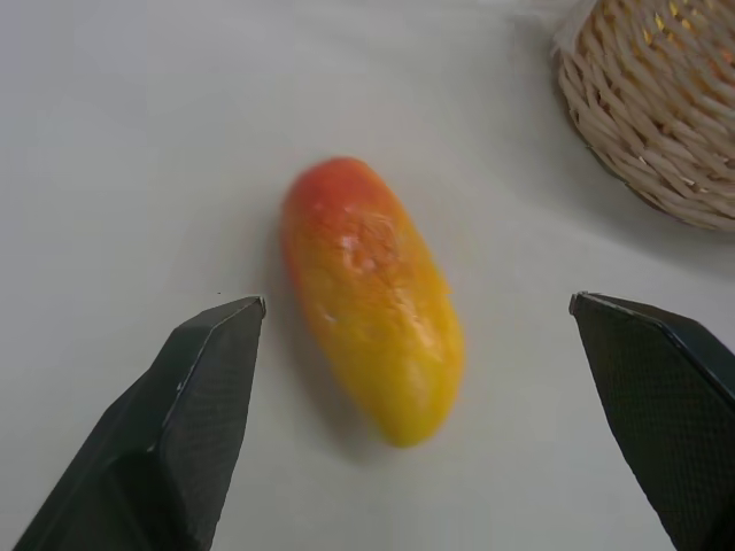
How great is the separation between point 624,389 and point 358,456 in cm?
12.1

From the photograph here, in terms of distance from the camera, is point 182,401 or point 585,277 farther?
point 585,277

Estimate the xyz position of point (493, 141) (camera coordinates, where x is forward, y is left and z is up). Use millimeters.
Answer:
(272, -76, 82)

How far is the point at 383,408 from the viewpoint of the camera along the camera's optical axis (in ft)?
0.53

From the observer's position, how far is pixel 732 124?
21.1cm

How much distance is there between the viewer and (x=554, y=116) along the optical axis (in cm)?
29.0

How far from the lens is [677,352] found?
0.07 metres

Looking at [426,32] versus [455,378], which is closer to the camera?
[455,378]

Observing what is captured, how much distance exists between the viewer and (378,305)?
0.530 ft

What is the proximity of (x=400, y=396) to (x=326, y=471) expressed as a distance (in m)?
0.05

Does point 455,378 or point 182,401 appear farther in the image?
point 455,378

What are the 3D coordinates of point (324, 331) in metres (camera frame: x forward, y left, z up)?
(0.170, 0.016, -0.020)

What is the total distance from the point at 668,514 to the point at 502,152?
23.3cm

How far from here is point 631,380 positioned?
0.264 feet

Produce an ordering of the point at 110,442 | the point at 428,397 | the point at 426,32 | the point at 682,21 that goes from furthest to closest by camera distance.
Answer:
the point at 426,32 > the point at 682,21 > the point at 428,397 > the point at 110,442

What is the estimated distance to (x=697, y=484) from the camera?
65mm

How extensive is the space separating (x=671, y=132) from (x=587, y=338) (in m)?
0.20

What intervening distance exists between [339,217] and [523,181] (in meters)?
0.14

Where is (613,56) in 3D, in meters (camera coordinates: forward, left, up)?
(0.254, -0.140, 0.125)

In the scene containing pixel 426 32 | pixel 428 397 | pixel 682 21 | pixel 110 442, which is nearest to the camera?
pixel 110 442

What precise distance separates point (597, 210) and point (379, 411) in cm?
19.1

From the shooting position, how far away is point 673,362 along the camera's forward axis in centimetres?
6.9

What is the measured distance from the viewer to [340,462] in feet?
0.58
